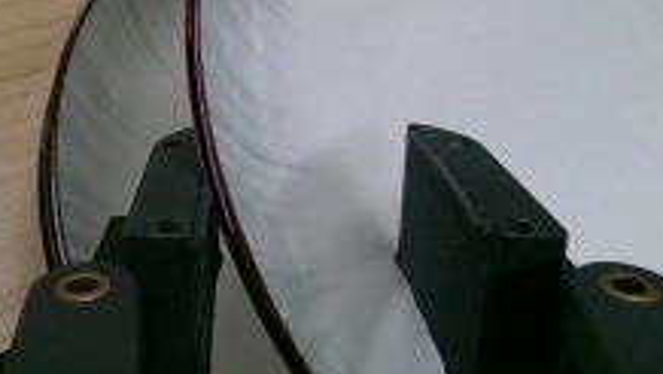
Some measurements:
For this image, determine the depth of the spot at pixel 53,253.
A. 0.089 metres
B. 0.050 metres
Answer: A. 0.089 metres
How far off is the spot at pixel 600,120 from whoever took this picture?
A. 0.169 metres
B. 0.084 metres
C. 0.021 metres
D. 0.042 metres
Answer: A. 0.169 metres
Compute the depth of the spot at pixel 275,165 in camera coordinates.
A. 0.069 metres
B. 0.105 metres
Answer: B. 0.105 metres
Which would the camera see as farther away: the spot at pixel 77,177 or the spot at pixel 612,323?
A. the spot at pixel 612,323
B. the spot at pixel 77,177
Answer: B. the spot at pixel 77,177
